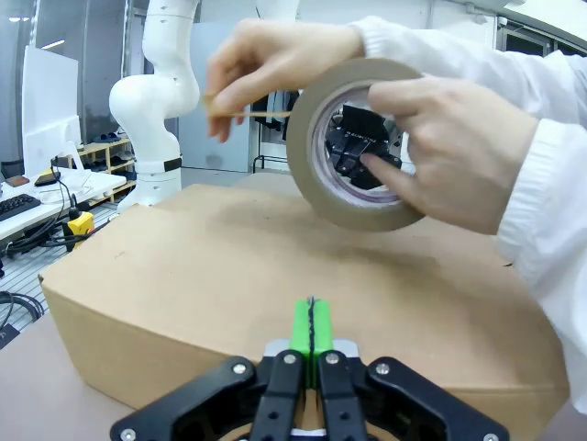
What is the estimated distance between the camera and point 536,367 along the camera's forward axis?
0.134 m

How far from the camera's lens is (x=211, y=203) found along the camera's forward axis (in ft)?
1.116

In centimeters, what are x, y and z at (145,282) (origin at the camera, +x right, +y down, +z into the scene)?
(-9.5, 3.5, 19.4)

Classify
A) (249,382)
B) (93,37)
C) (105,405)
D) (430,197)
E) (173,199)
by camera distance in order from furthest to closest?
(93,37) → (173,199) → (105,405) → (430,197) → (249,382)

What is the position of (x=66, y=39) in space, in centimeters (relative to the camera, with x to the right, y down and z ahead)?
(-204.8, -170.8, 207.0)

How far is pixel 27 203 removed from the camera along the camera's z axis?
2.406 ft

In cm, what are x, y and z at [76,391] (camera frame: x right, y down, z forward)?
(-18.1, 13.6, 20.6)

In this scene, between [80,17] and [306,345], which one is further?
[80,17]

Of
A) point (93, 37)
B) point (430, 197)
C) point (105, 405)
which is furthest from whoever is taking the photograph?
point (93, 37)

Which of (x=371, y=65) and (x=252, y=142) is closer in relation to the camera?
(x=371, y=65)

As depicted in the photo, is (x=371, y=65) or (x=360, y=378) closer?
(x=360, y=378)

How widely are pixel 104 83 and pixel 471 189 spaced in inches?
142.34

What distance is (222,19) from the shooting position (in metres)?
3.529

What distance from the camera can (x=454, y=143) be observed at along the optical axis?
0.153m

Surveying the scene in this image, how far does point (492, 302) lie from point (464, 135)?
116 millimetres

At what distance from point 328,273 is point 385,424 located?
0.132 meters

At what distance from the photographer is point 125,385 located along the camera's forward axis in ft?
0.623

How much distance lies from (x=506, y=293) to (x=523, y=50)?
181.79 inches

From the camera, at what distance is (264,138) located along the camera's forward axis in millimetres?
4220

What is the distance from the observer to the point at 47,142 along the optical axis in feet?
2.467

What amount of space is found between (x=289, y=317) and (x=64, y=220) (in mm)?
894

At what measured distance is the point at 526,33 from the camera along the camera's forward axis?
2888 mm

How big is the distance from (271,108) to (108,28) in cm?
214.3
